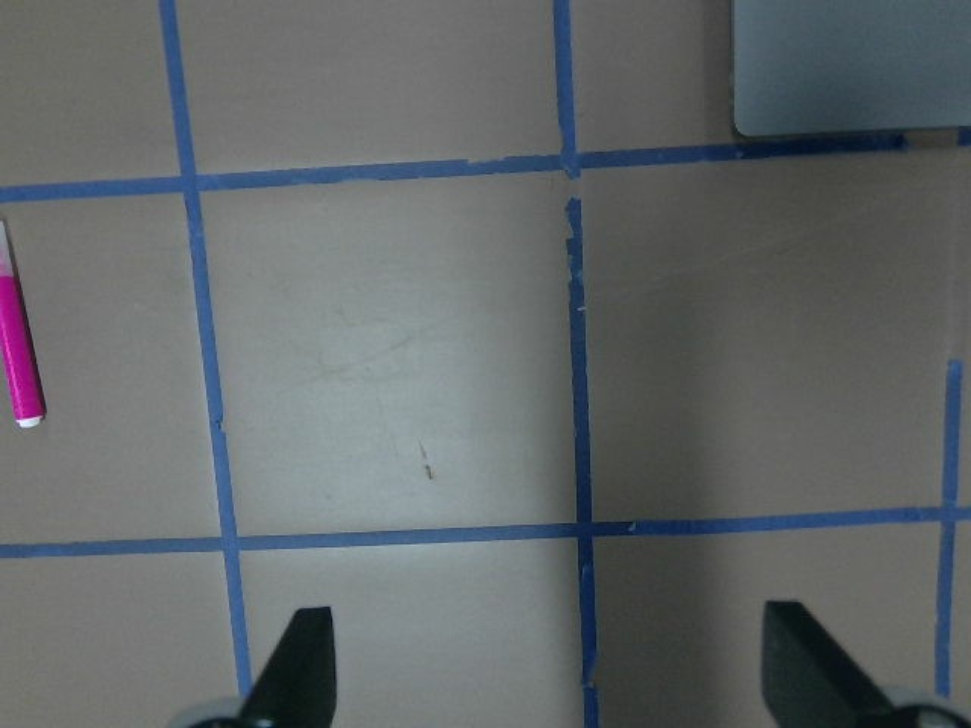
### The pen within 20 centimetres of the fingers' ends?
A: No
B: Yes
A

